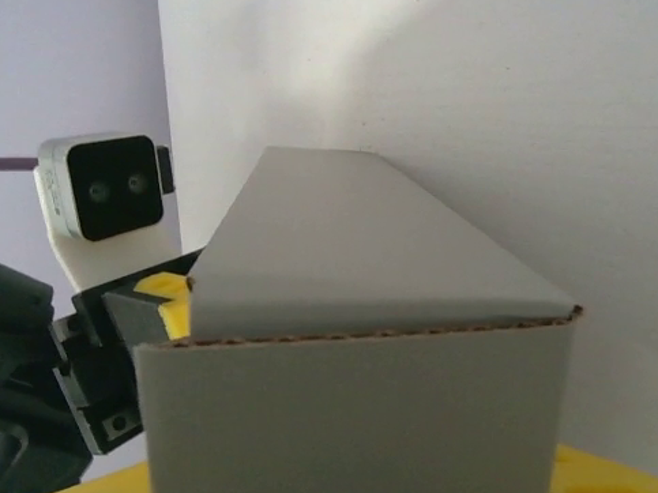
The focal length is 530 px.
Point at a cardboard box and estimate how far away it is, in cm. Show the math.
Position in the image: (349, 420)
Edges: (138, 367), (566, 367)
Apparent span = 566 - 138 = 428 px
Actual span ~ 4.2 cm
Depth = focal length * actual span / apparent span = 530 * 4.2 / 428 = 5.2 cm
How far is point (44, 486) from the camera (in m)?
0.239
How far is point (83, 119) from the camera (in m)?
0.566
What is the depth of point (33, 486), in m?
0.237
